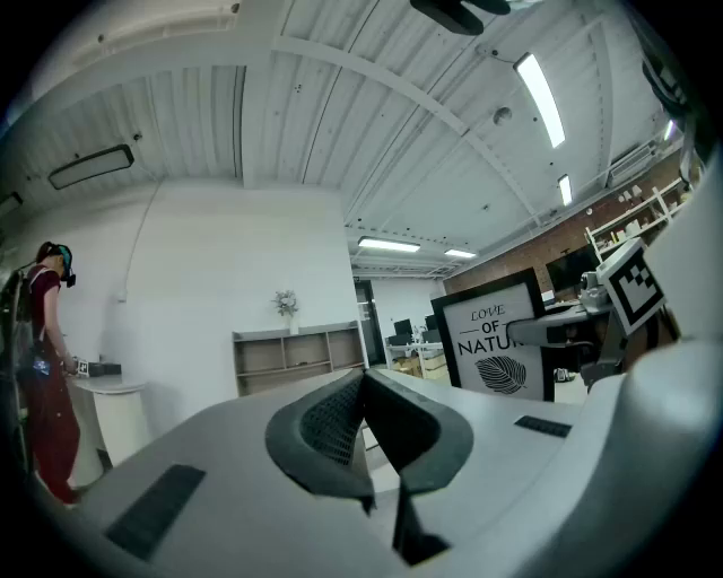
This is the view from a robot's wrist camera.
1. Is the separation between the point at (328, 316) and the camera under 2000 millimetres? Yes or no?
yes
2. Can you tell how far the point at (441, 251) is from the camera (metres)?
3.851
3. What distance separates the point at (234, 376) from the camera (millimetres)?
742
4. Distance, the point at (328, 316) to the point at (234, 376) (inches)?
26.2
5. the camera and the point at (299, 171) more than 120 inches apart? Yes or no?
no
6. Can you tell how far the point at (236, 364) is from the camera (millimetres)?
771
